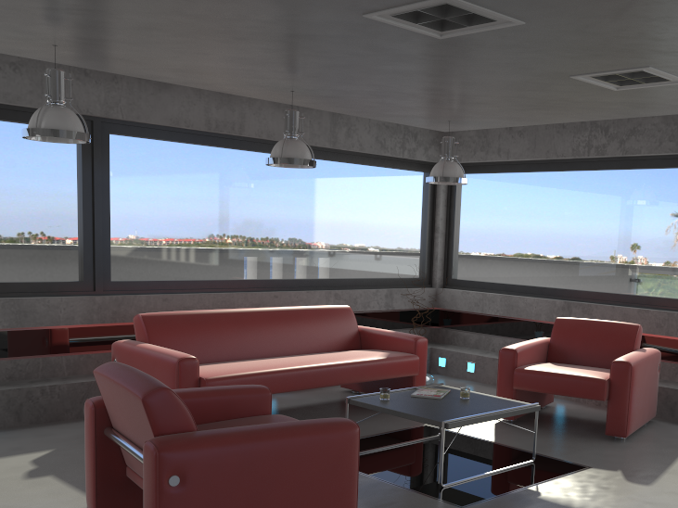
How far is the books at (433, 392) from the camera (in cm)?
615.3
